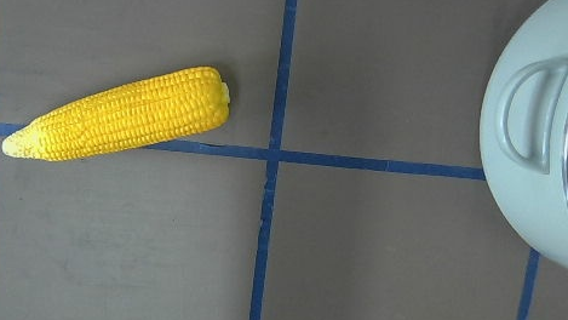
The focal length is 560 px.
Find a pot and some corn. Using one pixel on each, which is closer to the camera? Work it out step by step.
Pot: at (541, 164), depth ~ 35.3 cm
Corn: at (124, 115), depth ~ 42.0 cm
Compare the depths: 35.3 < 42.0
Closer: pot
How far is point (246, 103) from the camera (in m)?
0.465
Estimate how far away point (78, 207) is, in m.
0.475
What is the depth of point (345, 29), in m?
0.458
